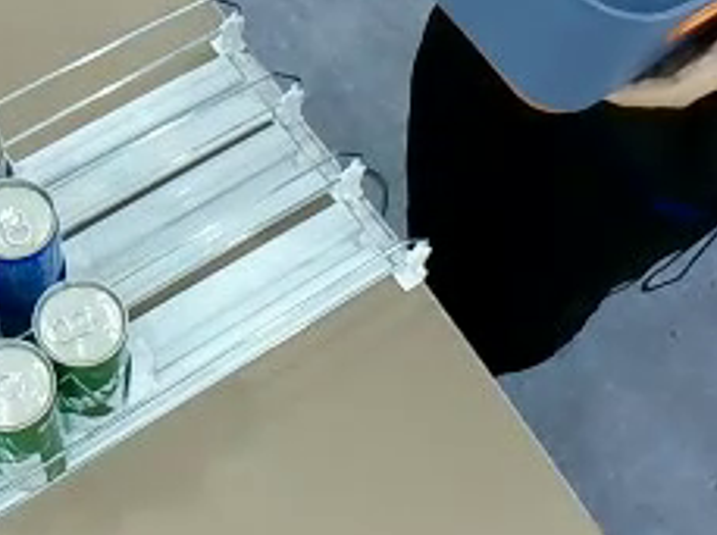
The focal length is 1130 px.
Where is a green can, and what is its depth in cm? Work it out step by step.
Position in the image: (82, 320)
Edges: (43, 352), (128, 347)
Size in pixels = sqrt((128 - 43)^2 + (352 - 347)^2) = 85 px
Real size: about 4.6 cm
Depth = focal length * real size / size in pixels = 1130 * 4.6 / 85 = 61.2 cm
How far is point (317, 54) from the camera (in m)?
1.940
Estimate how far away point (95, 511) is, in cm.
70.6
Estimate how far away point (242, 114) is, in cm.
82.4
